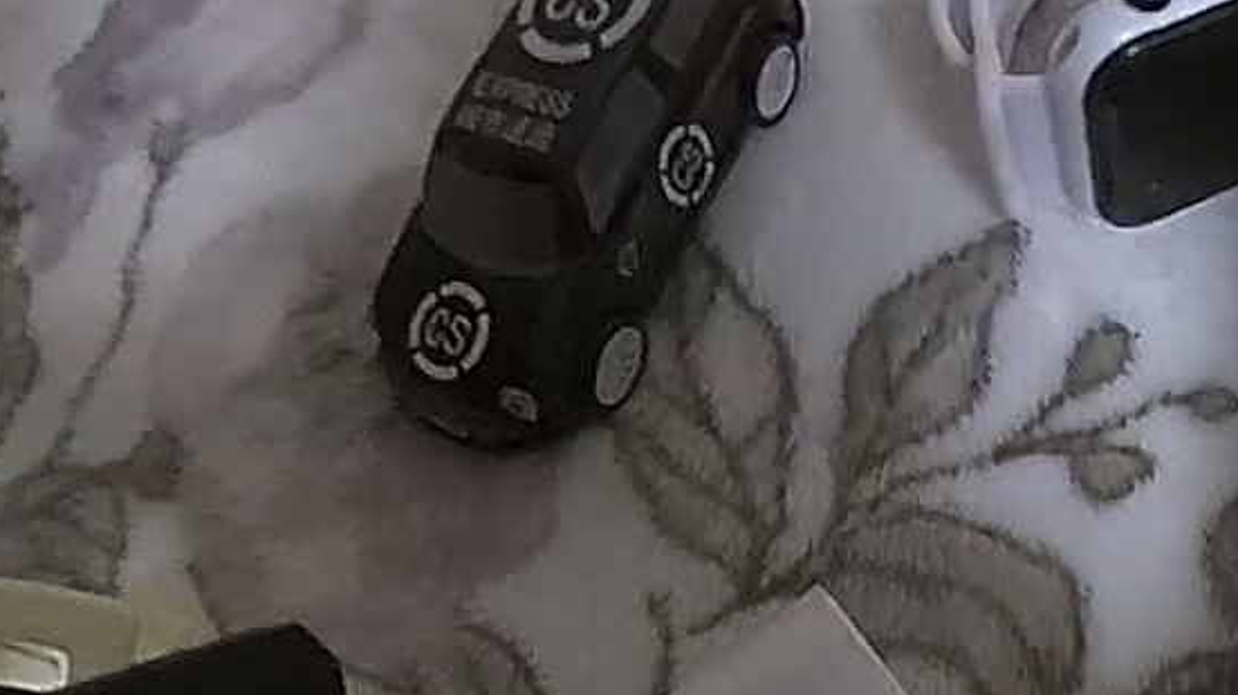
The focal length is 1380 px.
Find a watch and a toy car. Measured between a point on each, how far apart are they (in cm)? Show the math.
Watch: at (1207, 77), depth ≈ 13.9 cm
Toy car: at (597, 126), depth ≈ 15.5 cm
Difference across the image ≈ 6.7 cm
Depth difference = 15.5 - 13.9 = 1.6 cm
Distance = √(difference across the image² + depth difference²) = √(6.7² + 1.6²) = 6.9 cm
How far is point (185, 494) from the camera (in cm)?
18.1
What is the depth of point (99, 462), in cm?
18.7
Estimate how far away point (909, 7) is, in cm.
17.9
